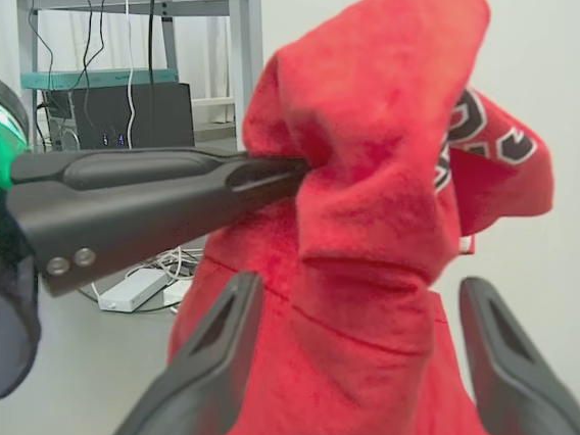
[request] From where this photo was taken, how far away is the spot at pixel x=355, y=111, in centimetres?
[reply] I'd say 10.5cm.
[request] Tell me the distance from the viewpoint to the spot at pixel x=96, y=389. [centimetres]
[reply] It's roughly 100.2cm from the lens.
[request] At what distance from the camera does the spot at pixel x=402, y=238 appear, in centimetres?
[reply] Somewhere near 10.0cm.
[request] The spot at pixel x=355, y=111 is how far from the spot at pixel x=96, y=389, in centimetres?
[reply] approx 104.1cm
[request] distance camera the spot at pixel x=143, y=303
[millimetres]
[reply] Approximately 1338mm.
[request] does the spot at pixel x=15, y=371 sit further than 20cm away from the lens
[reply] no
